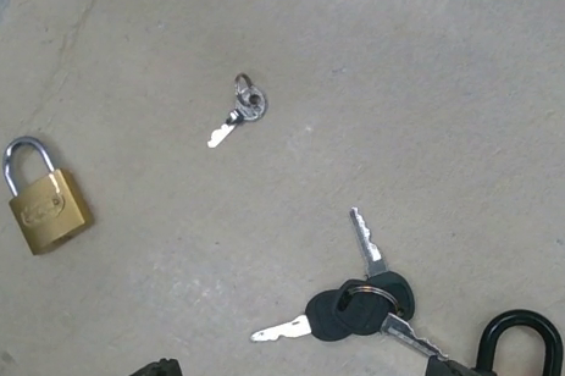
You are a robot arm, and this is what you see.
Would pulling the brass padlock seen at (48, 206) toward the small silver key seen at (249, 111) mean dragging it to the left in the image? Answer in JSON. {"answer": "no"}
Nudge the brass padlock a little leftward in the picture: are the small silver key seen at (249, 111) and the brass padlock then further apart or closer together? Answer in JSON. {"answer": "further apart"}
